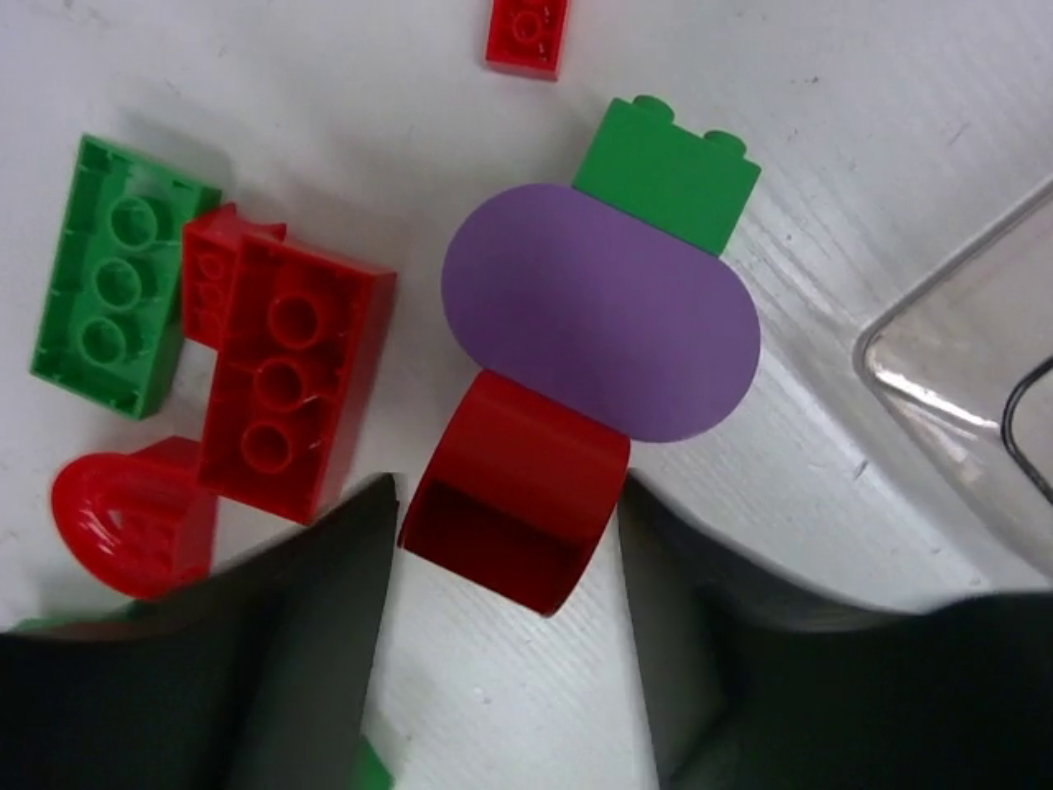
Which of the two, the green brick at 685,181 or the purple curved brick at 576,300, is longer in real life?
The purple curved brick.
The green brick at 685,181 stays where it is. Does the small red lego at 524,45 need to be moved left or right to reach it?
Right.
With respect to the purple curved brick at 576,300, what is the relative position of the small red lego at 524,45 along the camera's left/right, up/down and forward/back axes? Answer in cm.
Left 1.0 centimeters; up 5.9 centimeters; forward 2.0 centimeters.
